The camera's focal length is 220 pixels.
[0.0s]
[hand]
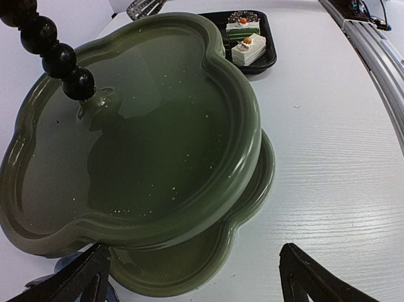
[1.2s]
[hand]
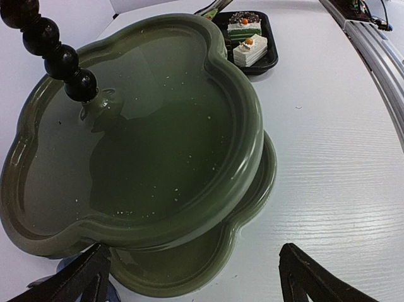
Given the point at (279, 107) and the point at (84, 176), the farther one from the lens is the point at (279, 107).
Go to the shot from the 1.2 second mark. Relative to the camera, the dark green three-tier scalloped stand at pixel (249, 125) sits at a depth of 10.7 cm.
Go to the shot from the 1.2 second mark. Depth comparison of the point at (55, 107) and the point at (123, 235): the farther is the point at (55, 107).
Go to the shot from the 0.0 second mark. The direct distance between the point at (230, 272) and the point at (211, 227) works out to 5.1 cm.
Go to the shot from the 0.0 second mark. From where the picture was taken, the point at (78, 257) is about 7.4 cm away.
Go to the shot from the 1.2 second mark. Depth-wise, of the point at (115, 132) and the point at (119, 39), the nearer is the point at (115, 132).
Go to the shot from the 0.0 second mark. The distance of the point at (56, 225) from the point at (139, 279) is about 12.1 cm.
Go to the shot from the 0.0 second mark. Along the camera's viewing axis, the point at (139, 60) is 17.3 cm out.
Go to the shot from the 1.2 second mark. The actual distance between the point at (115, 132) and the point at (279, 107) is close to 23.1 cm.
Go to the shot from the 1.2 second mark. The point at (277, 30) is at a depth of 40.0 cm.
